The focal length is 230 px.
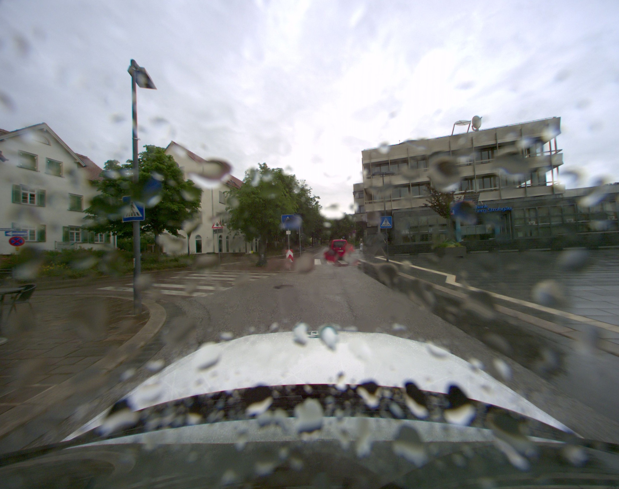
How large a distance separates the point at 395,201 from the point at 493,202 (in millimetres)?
11285

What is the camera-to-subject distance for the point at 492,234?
26.7 m

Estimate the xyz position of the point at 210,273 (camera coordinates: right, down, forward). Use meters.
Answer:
(-6.07, 1.76, 13.62)

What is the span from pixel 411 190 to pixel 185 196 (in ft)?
102

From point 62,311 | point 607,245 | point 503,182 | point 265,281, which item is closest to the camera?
point 62,311

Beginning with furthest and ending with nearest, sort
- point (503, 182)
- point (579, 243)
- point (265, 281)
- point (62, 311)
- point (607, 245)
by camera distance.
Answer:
point (503, 182)
point (579, 243)
point (607, 245)
point (265, 281)
point (62, 311)

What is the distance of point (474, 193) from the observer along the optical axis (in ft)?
87.4

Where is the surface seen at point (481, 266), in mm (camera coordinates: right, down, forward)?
(8165, 1129, 11293)

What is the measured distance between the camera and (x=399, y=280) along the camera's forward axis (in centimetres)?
919

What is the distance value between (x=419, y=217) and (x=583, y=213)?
48.4 ft

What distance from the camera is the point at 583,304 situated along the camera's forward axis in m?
4.96

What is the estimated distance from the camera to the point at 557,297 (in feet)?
18.2

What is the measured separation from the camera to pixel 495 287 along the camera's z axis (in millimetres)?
7065

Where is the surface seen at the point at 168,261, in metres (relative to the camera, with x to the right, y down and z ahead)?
(-12.13, 1.50, 19.29)

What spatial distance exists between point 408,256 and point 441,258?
3617mm

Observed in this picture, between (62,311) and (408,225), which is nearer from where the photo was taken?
(62,311)

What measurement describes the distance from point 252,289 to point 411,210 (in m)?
27.9

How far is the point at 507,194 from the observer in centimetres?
2774

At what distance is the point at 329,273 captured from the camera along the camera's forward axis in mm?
12078

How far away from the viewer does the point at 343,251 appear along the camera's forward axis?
19929mm

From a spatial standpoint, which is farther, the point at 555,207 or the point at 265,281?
the point at 555,207

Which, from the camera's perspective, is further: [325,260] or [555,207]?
[555,207]

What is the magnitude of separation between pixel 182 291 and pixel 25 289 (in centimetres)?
393
